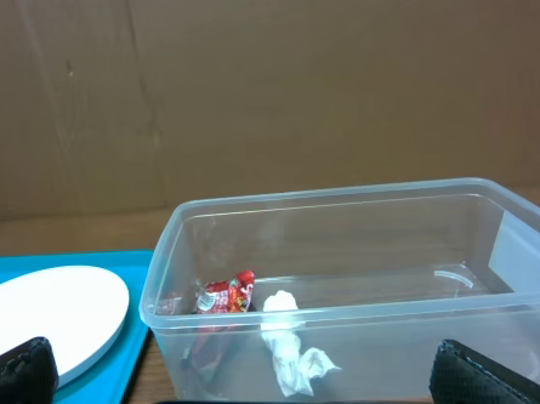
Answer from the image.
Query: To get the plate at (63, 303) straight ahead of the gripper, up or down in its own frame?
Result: It's down in the gripper's frame.
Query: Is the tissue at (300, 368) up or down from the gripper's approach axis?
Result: It's down in the gripper's frame.
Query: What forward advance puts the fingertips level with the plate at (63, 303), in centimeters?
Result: 27.3 centimeters from the fingertips.
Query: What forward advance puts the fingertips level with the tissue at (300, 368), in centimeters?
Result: 13.8 centimeters from the fingertips.
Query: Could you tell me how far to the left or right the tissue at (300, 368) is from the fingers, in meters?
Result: Something like 0.041 meters right.
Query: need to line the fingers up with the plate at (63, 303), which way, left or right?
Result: Left.
